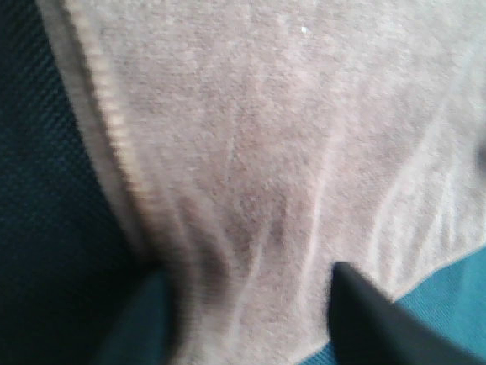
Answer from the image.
[request] Calculate the gripper-frame translation, excluding approach, that aligns the gripper with the towel @ column 298, row 168. Give it in mm.
[reply] Right by 19 mm, up by 25 mm
[request] After going 20 mm forward, am I still short of the towel @ column 298, row 168? Return a boolean.
[reply] True
